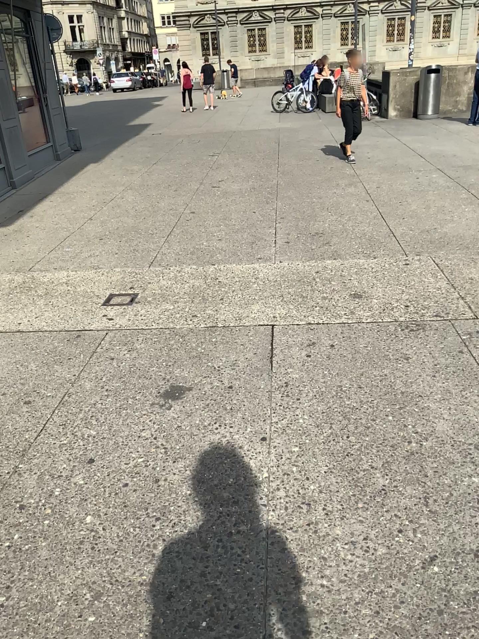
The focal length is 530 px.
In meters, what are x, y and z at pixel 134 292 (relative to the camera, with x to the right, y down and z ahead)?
(-0.83, -0.16, 4.27)

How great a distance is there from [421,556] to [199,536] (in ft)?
2.52

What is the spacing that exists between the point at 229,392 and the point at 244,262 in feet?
6.72

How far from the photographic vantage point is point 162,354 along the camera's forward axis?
3.25m

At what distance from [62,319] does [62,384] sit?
983mm

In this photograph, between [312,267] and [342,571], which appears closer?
[342,571]

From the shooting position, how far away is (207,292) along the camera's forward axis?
4.16 metres

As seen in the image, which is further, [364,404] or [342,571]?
[364,404]

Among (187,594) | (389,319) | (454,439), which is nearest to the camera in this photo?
(187,594)

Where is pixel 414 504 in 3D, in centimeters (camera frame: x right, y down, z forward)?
(66, 72, 200)

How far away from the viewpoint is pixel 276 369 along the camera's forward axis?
2984 mm

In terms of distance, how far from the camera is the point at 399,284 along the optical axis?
13.1 feet

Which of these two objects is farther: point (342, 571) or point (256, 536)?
point (256, 536)

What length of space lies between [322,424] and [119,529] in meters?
1.02

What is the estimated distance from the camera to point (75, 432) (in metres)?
2.56

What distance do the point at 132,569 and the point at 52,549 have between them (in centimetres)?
33

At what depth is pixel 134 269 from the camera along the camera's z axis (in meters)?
4.73

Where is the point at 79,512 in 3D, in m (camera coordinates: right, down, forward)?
(-0.62, 0.78, 2.08)

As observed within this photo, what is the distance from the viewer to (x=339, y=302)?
3768 millimetres

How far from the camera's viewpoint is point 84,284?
177 inches

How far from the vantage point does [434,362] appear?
2938mm

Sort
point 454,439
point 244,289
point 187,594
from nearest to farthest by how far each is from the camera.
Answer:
point 187,594 → point 454,439 → point 244,289

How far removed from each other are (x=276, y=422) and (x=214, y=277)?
2.10 metres
